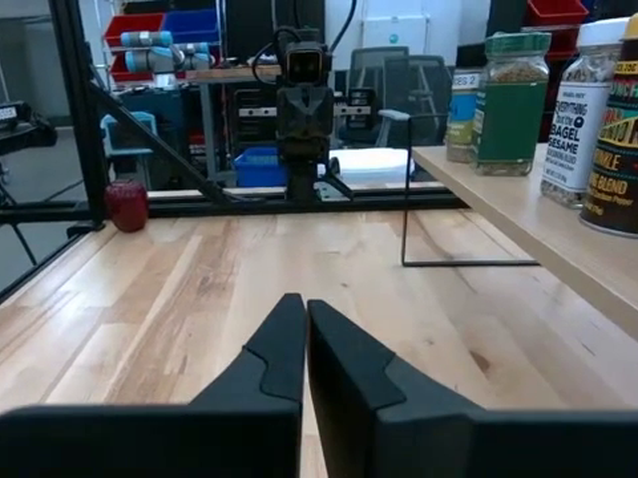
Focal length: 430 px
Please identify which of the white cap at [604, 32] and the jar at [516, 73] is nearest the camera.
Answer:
the white cap
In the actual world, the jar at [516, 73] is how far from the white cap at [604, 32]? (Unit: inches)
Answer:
3.4 in
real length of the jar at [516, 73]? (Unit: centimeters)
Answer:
10.6 cm
